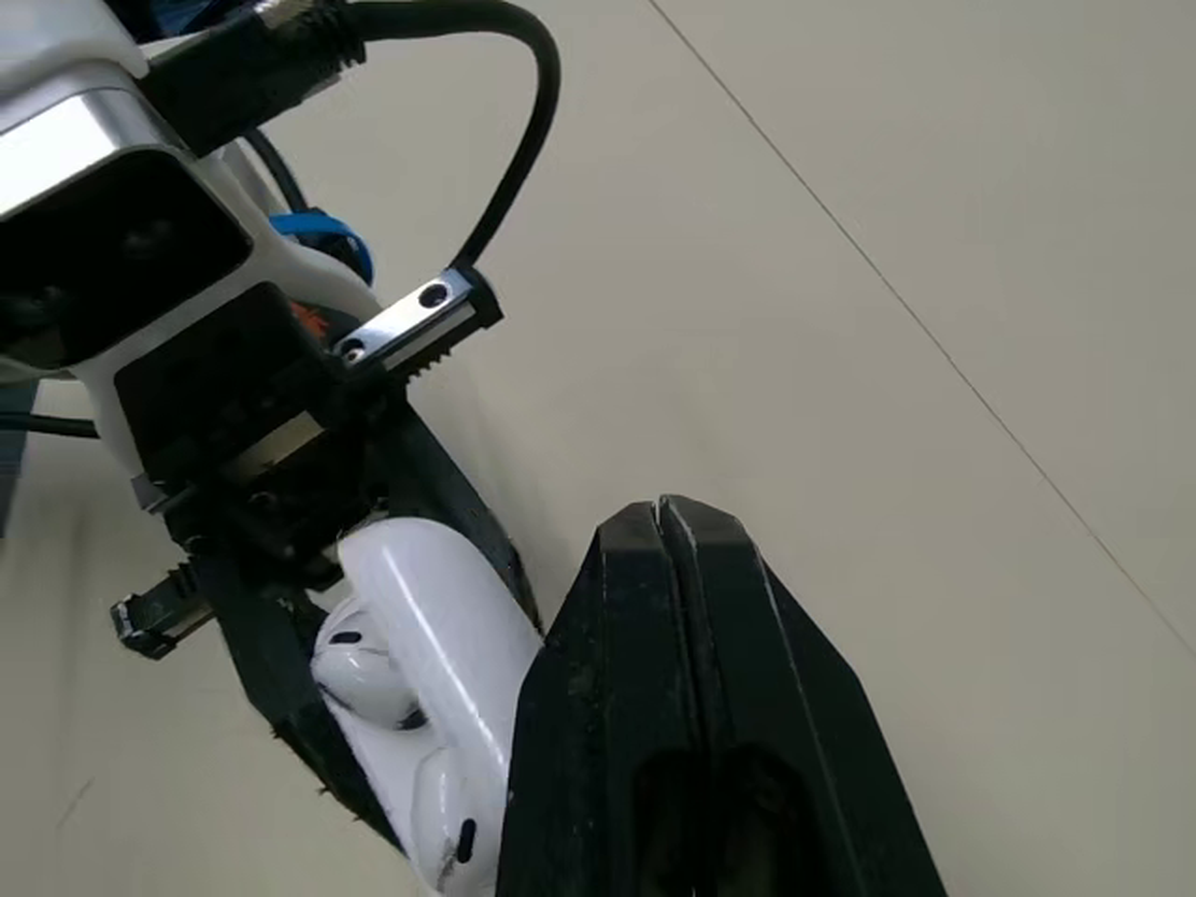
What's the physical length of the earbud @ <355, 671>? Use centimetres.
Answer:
1.5 centimeters.
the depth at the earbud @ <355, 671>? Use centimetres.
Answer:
8.8 centimeters.
